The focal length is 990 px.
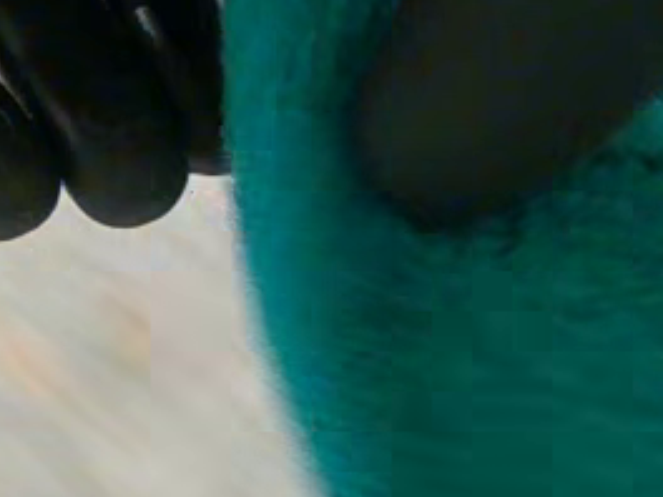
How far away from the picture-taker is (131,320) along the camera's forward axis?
52.3 centimetres

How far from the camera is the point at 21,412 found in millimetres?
504

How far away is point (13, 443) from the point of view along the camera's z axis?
50.0 cm

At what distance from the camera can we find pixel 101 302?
0.523 m

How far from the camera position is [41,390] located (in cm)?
50.8

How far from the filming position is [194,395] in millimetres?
517

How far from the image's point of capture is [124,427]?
50.9cm

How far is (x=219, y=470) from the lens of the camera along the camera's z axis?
0.508 meters
